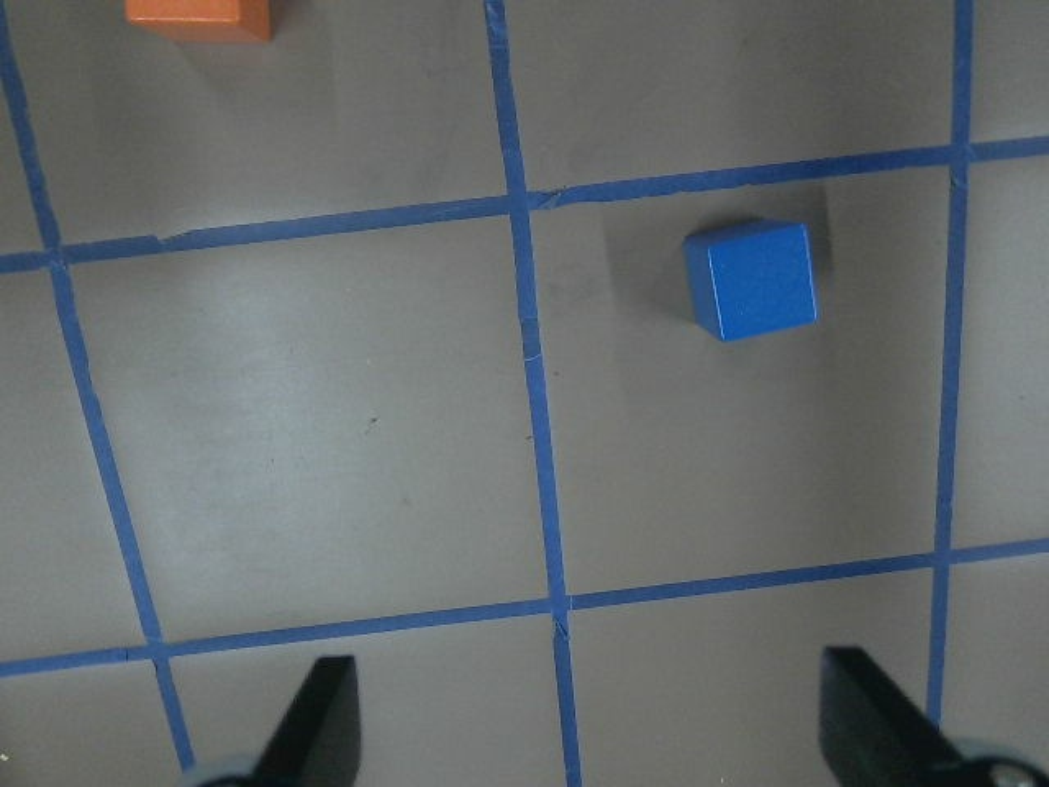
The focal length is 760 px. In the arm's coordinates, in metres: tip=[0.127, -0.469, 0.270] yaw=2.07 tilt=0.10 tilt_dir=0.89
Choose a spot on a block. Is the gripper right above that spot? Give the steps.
Block: at (751, 286)
Where the gripper would land: (531, 399)
Gap right in the image: about 0.106 m
Gap up in the image: about 0.064 m
Image right, in the arm's axes = (cos(yaw), sin(yaw)) = (cos(2.07), sin(2.07)) = (-0.479, 0.878)
Image up, in the arm's axes = (-sin(yaw), cos(yaw)) = (-0.878, -0.479)
Move = gap right * image right + gap up * image up = 0.106 * (-0.479, 0.878) + 0.064 * (-0.878, -0.479) = (-0.107, 0.062) m
Target = tip + move = (0.127, -0.469) + (-0.107, 0.062) = (0.020, -0.407) m
Length of the move = sqrt((-0.107)^2 + 0.062^2) = 0.124 m
Lined up (within 0.02 m)? 0.124 >= 0.02, so no
